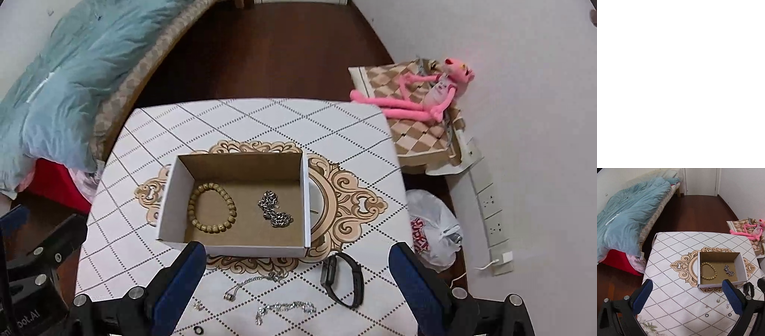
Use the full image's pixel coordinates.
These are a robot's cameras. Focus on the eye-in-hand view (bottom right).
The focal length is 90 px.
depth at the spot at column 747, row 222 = 724mm.
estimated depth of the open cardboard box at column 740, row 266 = 273mm.
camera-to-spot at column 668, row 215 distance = 1387mm.
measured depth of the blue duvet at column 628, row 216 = 398mm.
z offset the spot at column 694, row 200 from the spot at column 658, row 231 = 567mm.
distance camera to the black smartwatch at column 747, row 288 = 229mm.
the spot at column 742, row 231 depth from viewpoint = 721mm.
